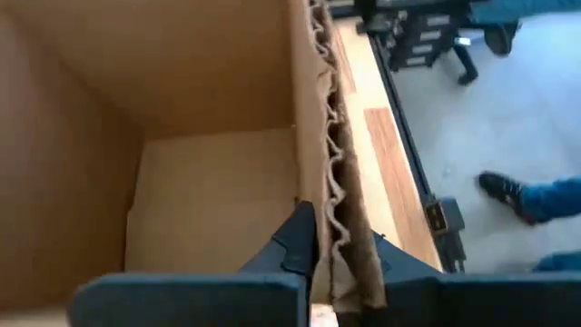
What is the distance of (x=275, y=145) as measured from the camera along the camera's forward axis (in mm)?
311

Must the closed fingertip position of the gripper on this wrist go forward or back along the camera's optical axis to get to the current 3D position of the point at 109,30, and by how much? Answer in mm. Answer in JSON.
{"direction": "forward", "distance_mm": 95}

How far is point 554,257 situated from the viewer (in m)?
1.095

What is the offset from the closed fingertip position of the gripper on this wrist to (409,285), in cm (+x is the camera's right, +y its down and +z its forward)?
(0.7, -0.1, -6.6)

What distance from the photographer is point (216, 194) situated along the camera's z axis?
29.7 centimetres

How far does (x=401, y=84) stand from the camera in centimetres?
145.3

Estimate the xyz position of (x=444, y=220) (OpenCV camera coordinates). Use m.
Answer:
(0.208, 0.074, 0.401)

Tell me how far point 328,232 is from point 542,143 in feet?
5.542

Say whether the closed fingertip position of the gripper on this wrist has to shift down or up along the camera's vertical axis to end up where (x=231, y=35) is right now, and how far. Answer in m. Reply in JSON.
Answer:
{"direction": "up", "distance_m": 0.113}

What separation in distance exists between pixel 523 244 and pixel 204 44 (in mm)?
1444

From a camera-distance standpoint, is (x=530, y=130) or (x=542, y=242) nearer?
(x=542, y=242)

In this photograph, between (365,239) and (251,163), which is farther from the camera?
(251,163)

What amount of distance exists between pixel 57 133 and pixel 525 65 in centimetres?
190.8

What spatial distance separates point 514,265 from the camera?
3.776 ft

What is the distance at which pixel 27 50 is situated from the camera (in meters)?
0.202

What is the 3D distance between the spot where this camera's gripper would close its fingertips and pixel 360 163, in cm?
38.8

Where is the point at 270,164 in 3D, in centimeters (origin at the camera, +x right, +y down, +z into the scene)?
(-2.3, -0.1, 30.4)

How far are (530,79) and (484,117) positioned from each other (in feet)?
1.140

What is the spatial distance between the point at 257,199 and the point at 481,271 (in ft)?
3.993

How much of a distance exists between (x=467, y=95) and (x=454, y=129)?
208mm

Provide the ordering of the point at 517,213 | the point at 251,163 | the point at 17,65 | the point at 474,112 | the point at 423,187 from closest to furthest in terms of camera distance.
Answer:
the point at 17,65, the point at 251,163, the point at 423,187, the point at 517,213, the point at 474,112

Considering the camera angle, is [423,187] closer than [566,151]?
Yes

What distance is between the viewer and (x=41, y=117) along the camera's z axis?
21.0 centimetres

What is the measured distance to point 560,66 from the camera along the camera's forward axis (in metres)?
1.467

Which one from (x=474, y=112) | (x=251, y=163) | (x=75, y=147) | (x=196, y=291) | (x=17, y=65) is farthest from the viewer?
(x=474, y=112)

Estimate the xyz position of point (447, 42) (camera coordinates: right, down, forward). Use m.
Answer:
(0.361, -0.289, 0.681)

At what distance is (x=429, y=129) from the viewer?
136.2 cm
